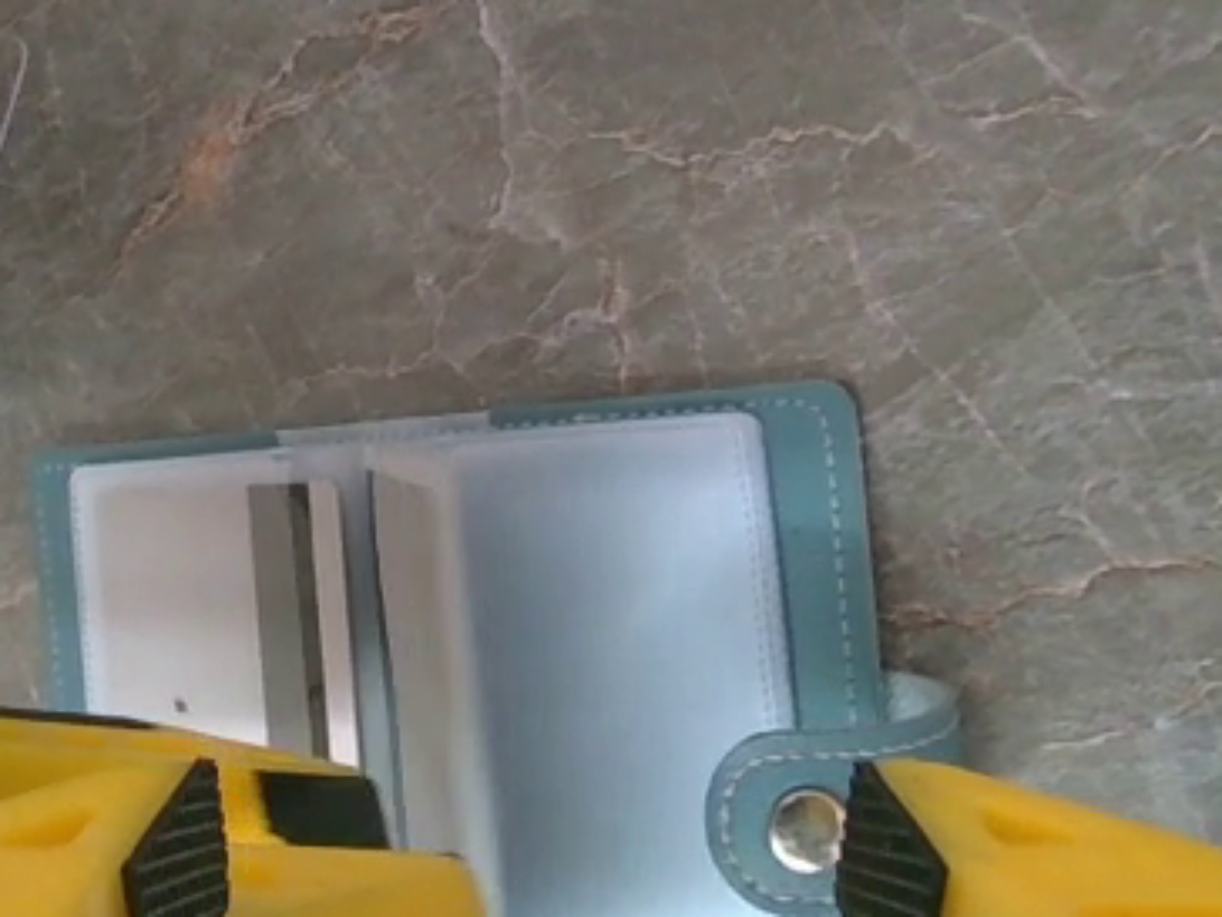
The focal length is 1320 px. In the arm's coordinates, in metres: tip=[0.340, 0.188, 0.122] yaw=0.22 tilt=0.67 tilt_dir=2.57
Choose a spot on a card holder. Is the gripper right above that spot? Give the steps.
Card holder: pixel (575, 623)
Where the gripper would land: (884, 580)
Offset right in the image ≈ -0.044 m
Offset up in the image ≈ -0.010 m
Image right, in the arm's axes = (cos(yaw), sin(yaw)) = (cos(0.22), sin(0.22)) = (0.976, 0.218)
Image up, in the arm's axes = (-sin(yaw), cos(yaw)) = (-0.218, 0.976)
Move = offset right × image right + offset up × image up = -0.044 × (0.976, 0.218) + (-0.010) × (-0.218, 0.976) = (-0.041, -0.019) m
New position = tip + move = (0.340, 0.188) + (-0.041, -0.019) = (0.299, 0.169) m
Distance to move = √((-0.041)² + (-0.019)²) = 0.045 m
Lined up (within 0.02 m)? 0.045 ≥ 0.02, so no
